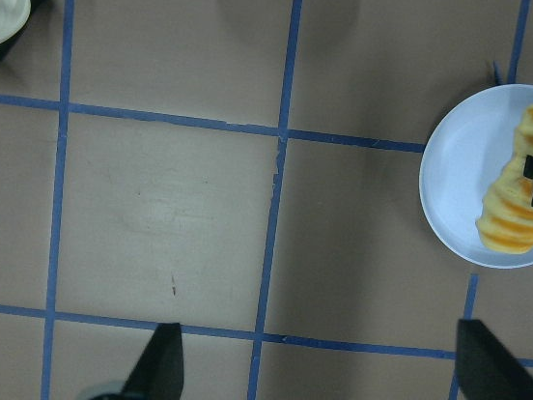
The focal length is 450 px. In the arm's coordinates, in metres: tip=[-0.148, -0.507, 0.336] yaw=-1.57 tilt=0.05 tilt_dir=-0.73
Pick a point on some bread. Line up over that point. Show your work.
Bread: pixel (512, 226)
Spot straight below the gripper: (286, 196)
Gap right in the image ~ 0.196 m
Gap up in the image ~ -0.016 m
Image right, in the arm's axes = (cos(yaw), sin(yaw)) = (cos(-1.57), sin(-1.57)) = (0.001, -1.000)
Image up, in the arm's axes = (-sin(yaw), cos(yaw)) = (1.000, 0.001)
Move = gap right * image right + gap up * image up = 0.196 * (0.001, -1.000) + (-0.016) * (1.000, 0.001) = (-0.016, -0.196) m
Target = tip + move = (-0.148, -0.507) + (-0.016, -0.196) = (-0.164, -0.703) m
Length of the move = sqrt((-0.016)**2 + (-0.196)**2) = 0.197 m
Already lined up (within 0.02 m)? 0.197 >= 0.02, so no
